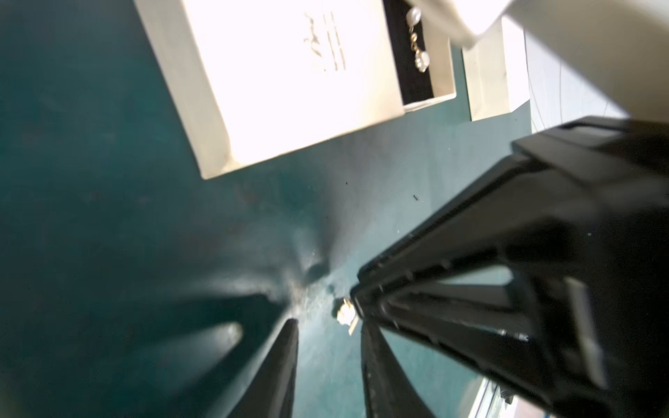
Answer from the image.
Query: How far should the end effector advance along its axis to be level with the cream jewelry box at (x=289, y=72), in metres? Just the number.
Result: 0.010
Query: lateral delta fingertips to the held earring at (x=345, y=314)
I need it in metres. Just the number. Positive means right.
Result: 0.007
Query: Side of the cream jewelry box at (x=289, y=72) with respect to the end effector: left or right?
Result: left
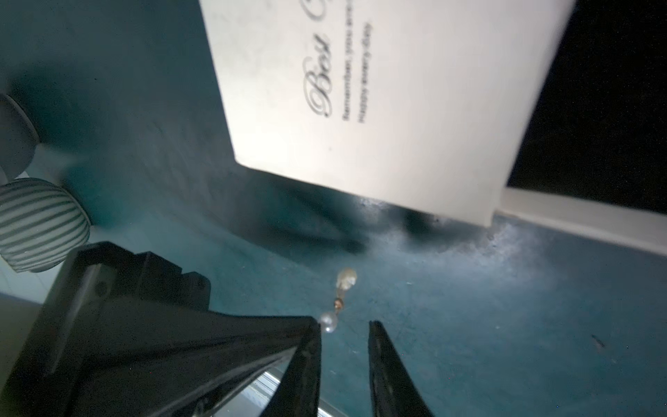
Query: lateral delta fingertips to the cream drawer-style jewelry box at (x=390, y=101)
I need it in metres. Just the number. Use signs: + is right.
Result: 0.012
